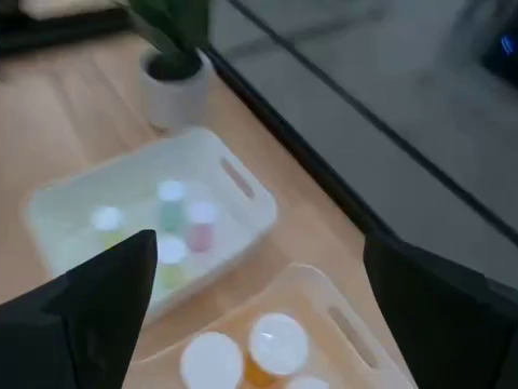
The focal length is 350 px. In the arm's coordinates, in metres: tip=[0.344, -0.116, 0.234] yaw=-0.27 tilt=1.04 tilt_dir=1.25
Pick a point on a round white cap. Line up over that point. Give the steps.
Round white cap: pixel (107, 216)
Going straight down, the gripper lands at: (217, 374)
Offset right in the picture ~ -0.102 m
Offset up in the picture ~ 0.128 m
Picture right, in the arm's axes = (cos(yaw), sin(yaw)) = (cos(-0.27), sin(-0.27)) = (0.964, -0.267)
Picture up, in the arm's axes = (-sin(yaw), cos(yaw)) = (0.267, 0.964)
Move = offset right * picture right + offset up * picture up = -0.102 * (0.964, -0.267) + 0.128 * (0.267, 0.964) = (-0.064, 0.151) m
Target = tip + move = (0.344, -0.116) + (-0.064, 0.151) = (0.280, 0.035) m
Distance to move = sqrt((-0.064)**2 + 0.151**2) = 0.164 m
Lined up before the move (within 0.02 m)? 0.164 >= 0.02, so no
